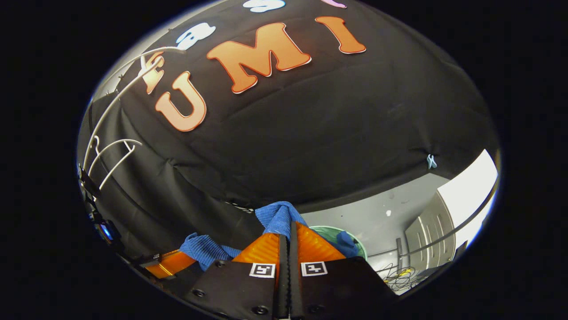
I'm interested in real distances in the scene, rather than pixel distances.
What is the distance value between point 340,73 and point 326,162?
0.556 m

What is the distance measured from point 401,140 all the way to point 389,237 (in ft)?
2.388

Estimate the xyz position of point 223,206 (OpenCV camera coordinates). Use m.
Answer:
(-0.457, 0.365, 0.940)

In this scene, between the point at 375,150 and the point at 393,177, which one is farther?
the point at 393,177

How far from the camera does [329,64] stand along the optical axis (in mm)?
460

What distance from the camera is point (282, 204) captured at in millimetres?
158

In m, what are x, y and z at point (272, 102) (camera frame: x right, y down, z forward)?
(-0.058, -0.302, 0.570)

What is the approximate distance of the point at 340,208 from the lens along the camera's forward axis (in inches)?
39.76

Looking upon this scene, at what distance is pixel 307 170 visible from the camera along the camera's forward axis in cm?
83.8

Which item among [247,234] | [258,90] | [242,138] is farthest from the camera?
[247,234]

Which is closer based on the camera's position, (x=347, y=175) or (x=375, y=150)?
(x=375, y=150)

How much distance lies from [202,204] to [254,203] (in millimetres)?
441

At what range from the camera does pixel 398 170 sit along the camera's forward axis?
2.889 ft

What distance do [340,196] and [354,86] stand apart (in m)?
0.876

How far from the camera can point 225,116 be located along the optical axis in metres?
0.594

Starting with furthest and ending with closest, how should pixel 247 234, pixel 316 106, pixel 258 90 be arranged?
pixel 247 234, pixel 316 106, pixel 258 90

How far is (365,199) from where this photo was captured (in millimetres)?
953

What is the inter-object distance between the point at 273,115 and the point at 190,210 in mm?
858

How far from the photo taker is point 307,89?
536 millimetres

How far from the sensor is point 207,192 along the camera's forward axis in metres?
0.904

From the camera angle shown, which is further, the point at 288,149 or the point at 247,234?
the point at 247,234

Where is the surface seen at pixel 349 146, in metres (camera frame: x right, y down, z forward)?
(0.360, -0.106, 0.736)

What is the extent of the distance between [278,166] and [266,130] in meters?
0.262
